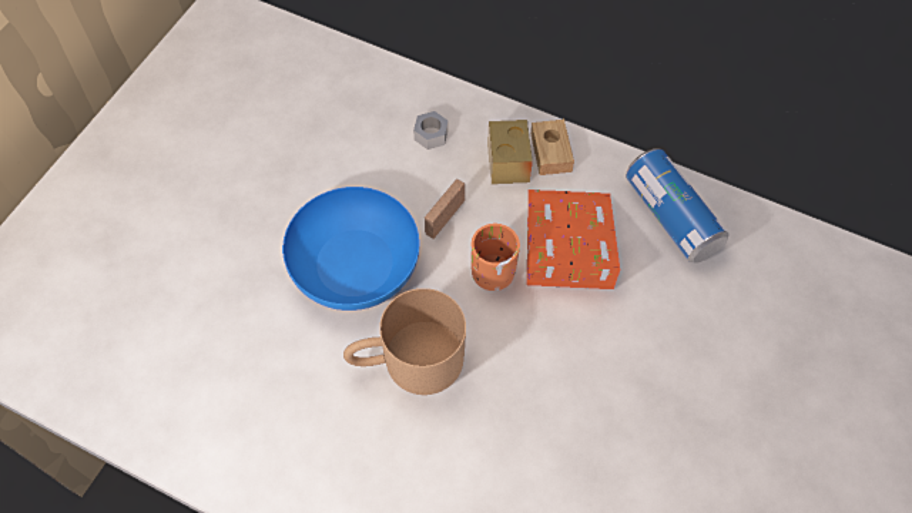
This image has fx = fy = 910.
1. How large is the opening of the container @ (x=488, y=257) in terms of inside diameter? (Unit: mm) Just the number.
46
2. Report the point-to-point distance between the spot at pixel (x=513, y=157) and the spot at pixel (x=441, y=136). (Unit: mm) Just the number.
100
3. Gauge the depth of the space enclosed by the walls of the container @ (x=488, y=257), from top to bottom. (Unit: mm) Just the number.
61
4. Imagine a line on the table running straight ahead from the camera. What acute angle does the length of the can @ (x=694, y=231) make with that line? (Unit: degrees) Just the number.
29
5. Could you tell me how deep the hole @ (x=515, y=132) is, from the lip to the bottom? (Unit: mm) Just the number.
5
